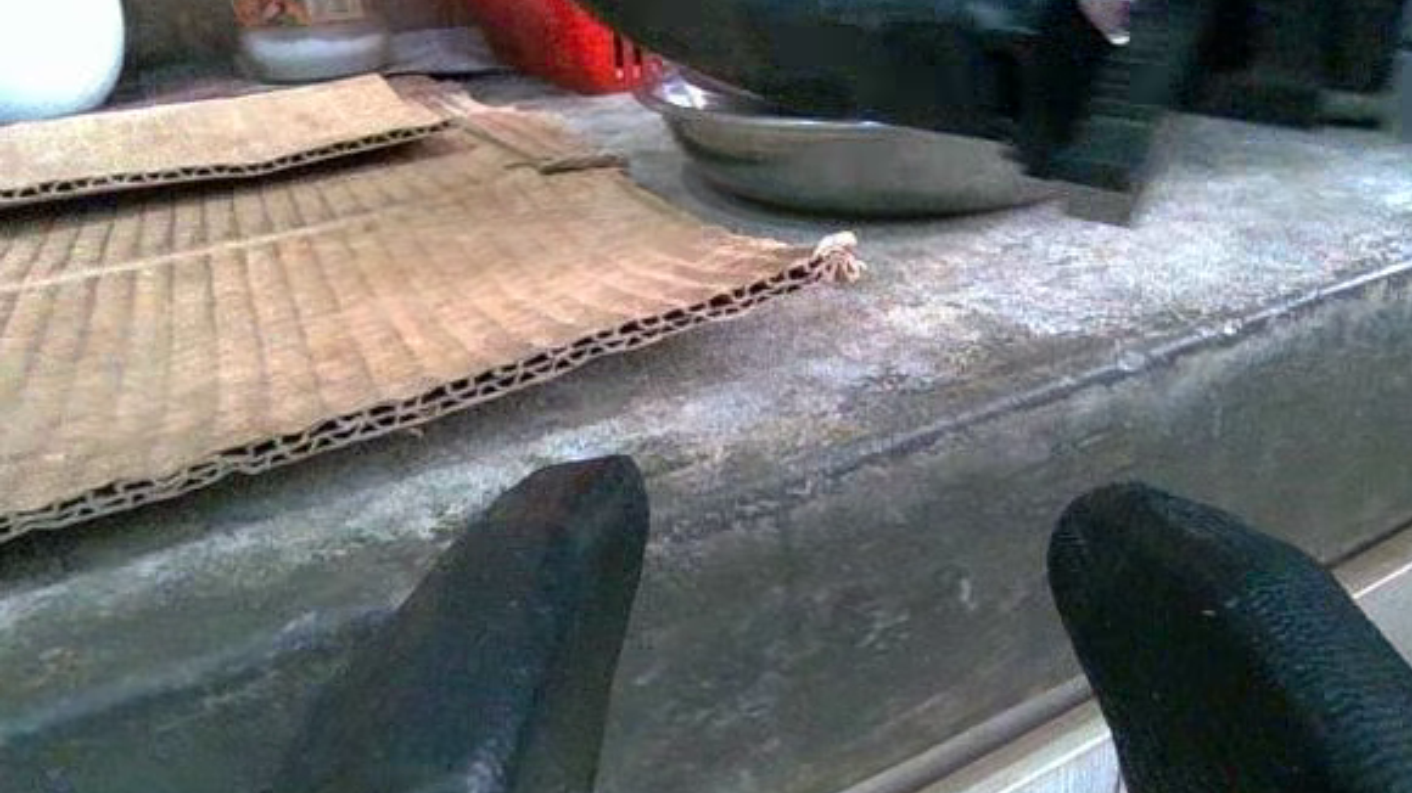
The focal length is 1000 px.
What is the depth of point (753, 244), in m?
0.21
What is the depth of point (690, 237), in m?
0.23
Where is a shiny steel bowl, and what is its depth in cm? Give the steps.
Location: (819, 166)
Endpoints: (671, 127), (1021, 204)
Span in the image = sqrt((1021 - 671)**2 + (204 - 127)**2) = 358 px
Real span ~ 9.5 cm
Depth = focal length * real span / span in the image = 1000 * 9.5 / 358 = 26.5 cm
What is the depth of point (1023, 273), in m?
0.21
